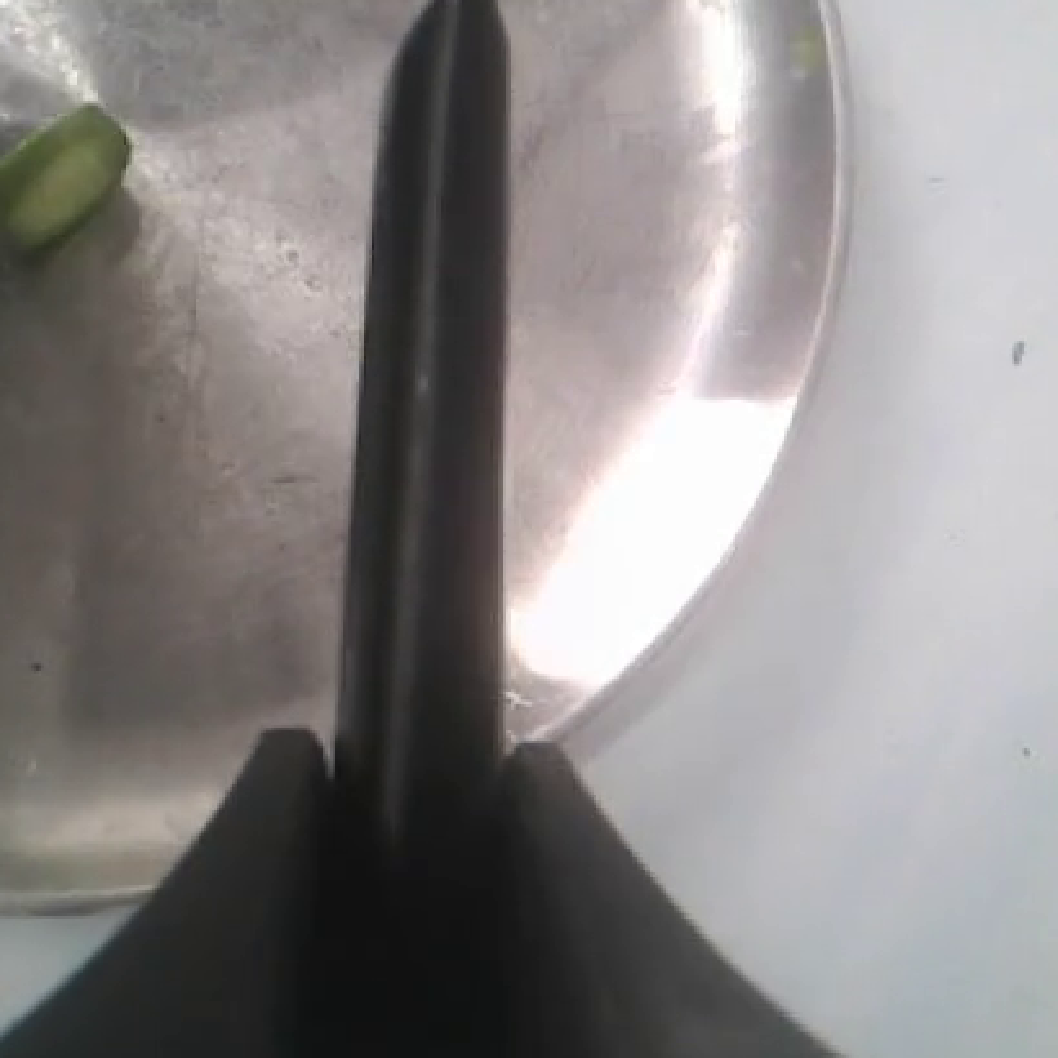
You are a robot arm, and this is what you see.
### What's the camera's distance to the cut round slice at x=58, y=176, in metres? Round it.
0.20

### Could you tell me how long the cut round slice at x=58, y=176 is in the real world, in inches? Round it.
1

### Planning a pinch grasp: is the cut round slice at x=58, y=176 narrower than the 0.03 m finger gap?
yes

